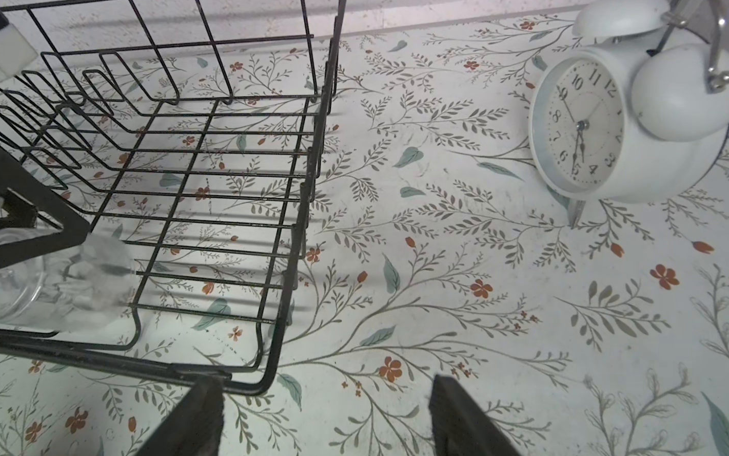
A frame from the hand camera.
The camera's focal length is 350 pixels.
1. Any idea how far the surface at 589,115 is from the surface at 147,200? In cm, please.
Roughly 40.6 centimeters.
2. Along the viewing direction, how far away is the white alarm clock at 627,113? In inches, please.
Roughly 8.6 inches.
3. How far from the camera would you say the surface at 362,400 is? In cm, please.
Roughly 25.3 centimeters.
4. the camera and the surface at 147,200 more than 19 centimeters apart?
Yes.
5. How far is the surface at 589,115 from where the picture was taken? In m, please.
Roughly 0.262 meters.
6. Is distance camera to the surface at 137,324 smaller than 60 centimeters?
Yes.
